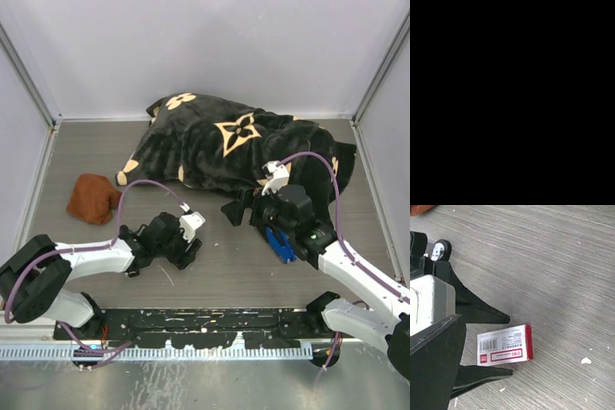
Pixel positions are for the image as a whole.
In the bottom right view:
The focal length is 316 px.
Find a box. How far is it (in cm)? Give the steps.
Position in the image: (505, 344)
Edges: (502, 329), (506, 363)
Size in pixels = √((506 - 502)² + (363 - 329)²) = 34 px
Actual size ≈ 3.9 cm
Depth = focal length · actual size / size in pixels = 316 · 3.9 / 34 = 36.2 cm
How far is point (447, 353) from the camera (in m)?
0.13
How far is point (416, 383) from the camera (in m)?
0.10
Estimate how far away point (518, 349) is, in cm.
35.5
